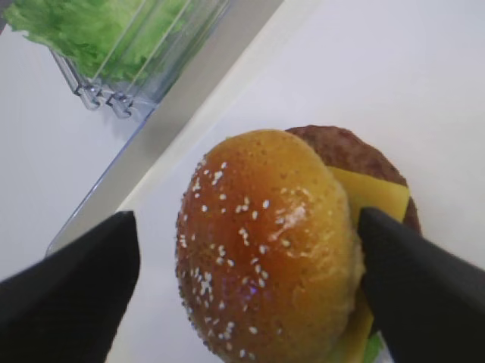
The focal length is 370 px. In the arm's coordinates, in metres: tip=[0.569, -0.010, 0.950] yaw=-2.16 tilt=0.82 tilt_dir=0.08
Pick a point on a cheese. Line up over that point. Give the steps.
Cheese: at (366, 190)
Going straight down, the gripper lands at: (246, 249)
Offset right in the image ≈ 0.030 m
Offset up in the image ≈ 0.021 m
Image right, in the arm's axes = (cos(yaw), sin(yaw)) = (cos(-2.16), sin(-2.16)) = (-0.556, -0.831)
Image up, in the arm's axes = (-sin(yaw), cos(yaw)) = (0.831, -0.556)
Move = offset right · image right + offset up · image up = 0.030 · (-0.556, -0.831) + 0.021 · (0.831, -0.556) = (0.001, -0.037) m
Target = tip + move = (0.569, -0.010) + (0.001, -0.037) = (0.570, -0.047) m
Distance to move = √(0.001² + (-0.037)²) = 0.037 m
Already lined up (within 0.02 m)? 0.037 ≥ 0.02, so no
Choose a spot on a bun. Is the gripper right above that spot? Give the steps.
Bun: at (270, 266)
Going straight down, the gripper lands at: (246, 249)
Offset right in the image ≈ 0.016 m
Offset up in the image ≈ -0.005 m
Image right, in the arm's axes = (cos(yaw), sin(yaw)) = (cos(-2.16), sin(-2.16)) = (-0.556, -0.831)
Image up, in the arm's axes = (-sin(yaw), cos(yaw)) = (0.831, -0.556)
Move = offset right · image right + offset up · image up = 0.016 · (-0.556, -0.831) + (-0.005) · (0.831, -0.556) = (-0.013, -0.011) m
Target = tip + move = (0.569, -0.010) + (-0.013, -0.011) = (0.556, -0.021) m
Distance to move = √((-0.013)² + (-0.011)²) = 0.017 m
Lined up (within 0.02 m)? 0.017 < 0.02, so yes
